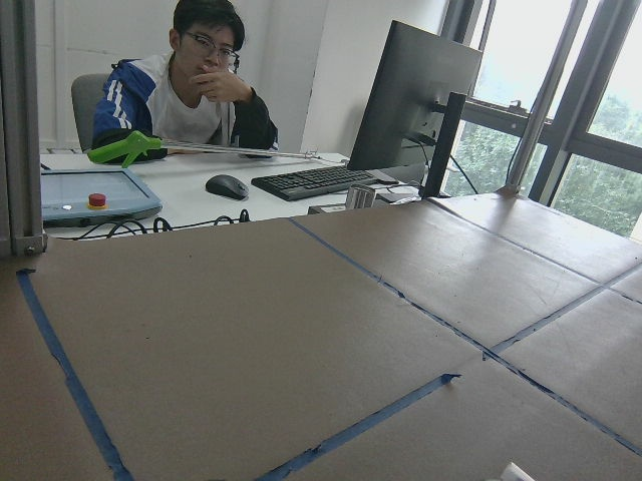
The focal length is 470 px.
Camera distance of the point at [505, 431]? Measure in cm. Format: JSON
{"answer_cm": 42.6}
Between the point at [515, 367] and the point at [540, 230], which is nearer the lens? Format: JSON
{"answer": "point at [515, 367]"}
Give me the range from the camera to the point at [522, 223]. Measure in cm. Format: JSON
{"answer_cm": 106.2}
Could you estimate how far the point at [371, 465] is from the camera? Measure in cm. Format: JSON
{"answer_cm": 36.2}
